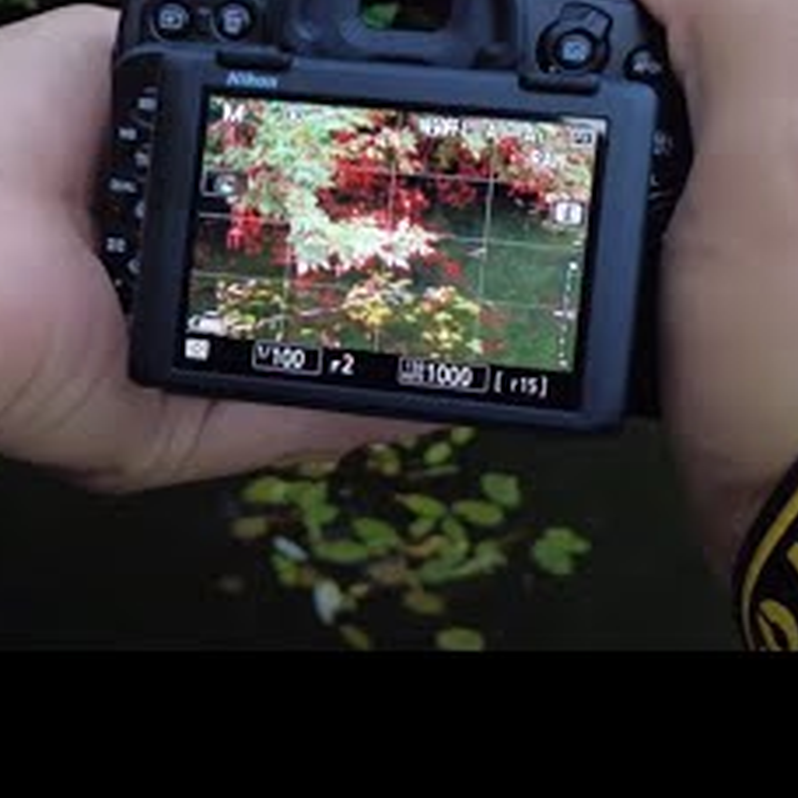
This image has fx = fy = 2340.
Query: how far away is the camera lcd screen at pixel (393,250) from the spot at (208,453)
Report lengths in centimetres. Format: JSON
Result: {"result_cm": 6.6}
Query: Straight-line distance, the spot at (778,484) to the dslr camera at pixel (393,159), in centimetres? Format: JSON
Result: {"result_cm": 8.5}
Query: Guess how far the spot at (544,393) is from the lens. Report lengths in centimetres. Format: JSON
Result: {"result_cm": 39.8}
Query: From where this photo was taken, how far away is the camera lcd screen, in centimetres? Format: JSON
Result: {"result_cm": 40.3}
